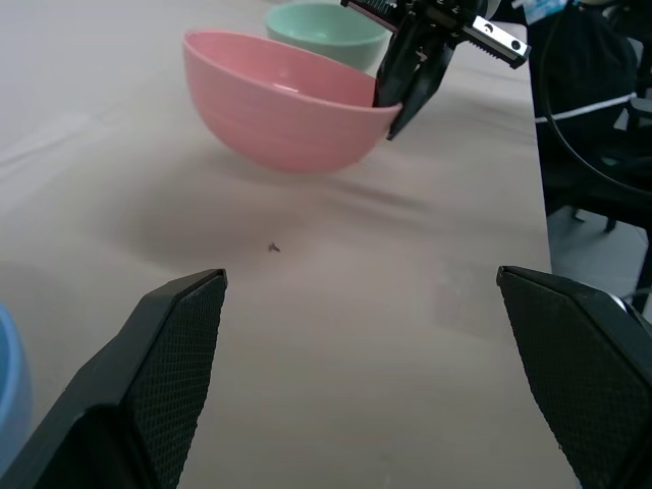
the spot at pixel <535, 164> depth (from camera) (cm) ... 38
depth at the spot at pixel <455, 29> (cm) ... 25
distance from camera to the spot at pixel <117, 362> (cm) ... 6
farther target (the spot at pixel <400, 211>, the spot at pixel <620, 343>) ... spot at pixel <400, 211>
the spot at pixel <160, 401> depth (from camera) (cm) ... 6
